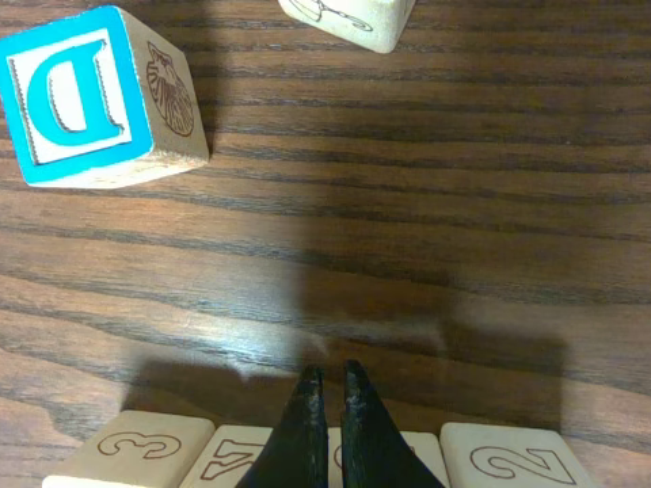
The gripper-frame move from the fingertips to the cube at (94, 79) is 1.8 in to the left, 2.5 in up and 0.8 in forward.
